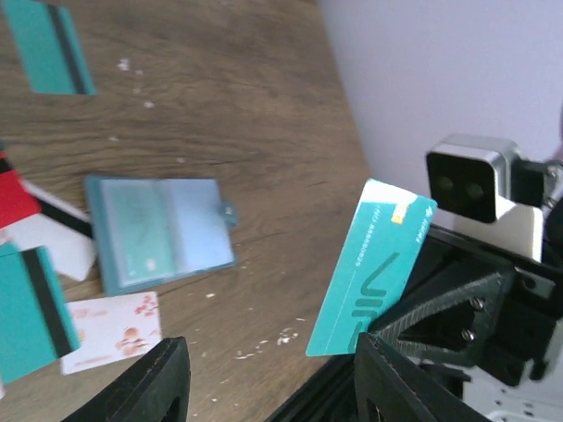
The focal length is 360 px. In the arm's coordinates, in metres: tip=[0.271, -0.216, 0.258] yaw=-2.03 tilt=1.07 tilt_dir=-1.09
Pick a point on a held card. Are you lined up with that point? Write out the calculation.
Held card: at (369, 274)
Where the gripper would land, going straight down: (16, 359)
Error right in the image ≈ 0.081 m
Error up in the image ≈ 0.037 m
Image right, in the arm's axes = (cos(yaw), sin(yaw)) = (cos(-2.03), sin(-2.03)) = (-0.443, -0.896)
Image up, in the arm's axes = (-sin(yaw), cos(yaw)) = (0.896, -0.443)
Move = error right · image right + error up · image up = 0.081 · (-0.443, -0.896) + 0.037 · (0.896, -0.443) = (-0.003, -0.089) m
Target = tip + move = (0.271, -0.216) + (-0.003, -0.089) = (0.268, -0.305) m
Length of the move = √((-0.003)² + (-0.089)²) = 0.089 m
Lined up (within 0.02 m)? 0.089 ≥ 0.02, so no
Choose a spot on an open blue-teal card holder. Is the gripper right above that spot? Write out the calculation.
Open blue-teal card holder: at (160, 233)
Where the gripper would land, going straight down: (16, 359)
Error right in the image ≈ 0.095 m
Error up in the image ≈ 0.115 m
Image right, in the arm's axes = (cos(yaw), sin(yaw)) = (cos(-2.03), sin(-2.03)) = (-0.443, -0.896)
Image up, in the arm's axes = (-sin(yaw), cos(yaw)) = (0.896, -0.443)
Move = error right · image right + error up · image up = 0.095 · (-0.443, -0.896) + 0.115 · (0.896, -0.443) = (0.061, -0.136) m
Target = tip + move = (0.271, -0.216) + (0.061, -0.136) = (0.332, -0.352) m
Length of the move = √(0.061² + (-0.136)²) = 0.149 m
Lined up (within 0.02 m)? 0.149 ≥ 0.02, so no
